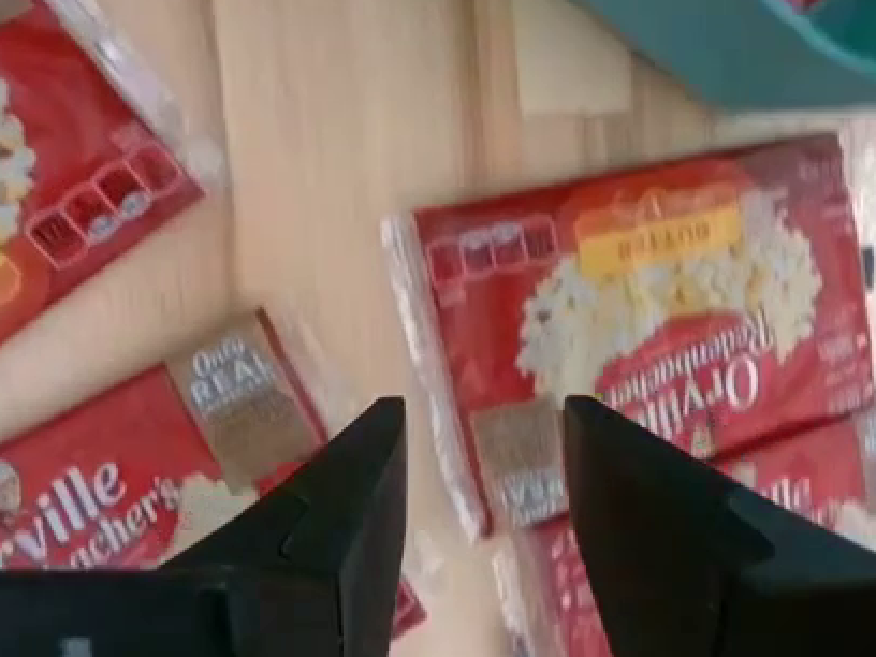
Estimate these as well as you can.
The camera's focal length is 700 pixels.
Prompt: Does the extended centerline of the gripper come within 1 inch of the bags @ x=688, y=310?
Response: No.

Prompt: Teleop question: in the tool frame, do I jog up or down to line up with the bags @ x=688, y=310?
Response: down

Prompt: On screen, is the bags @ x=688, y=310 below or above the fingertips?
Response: Above.

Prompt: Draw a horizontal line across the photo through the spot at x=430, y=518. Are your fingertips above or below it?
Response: Above.

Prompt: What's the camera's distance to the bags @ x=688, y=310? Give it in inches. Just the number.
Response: 9.5

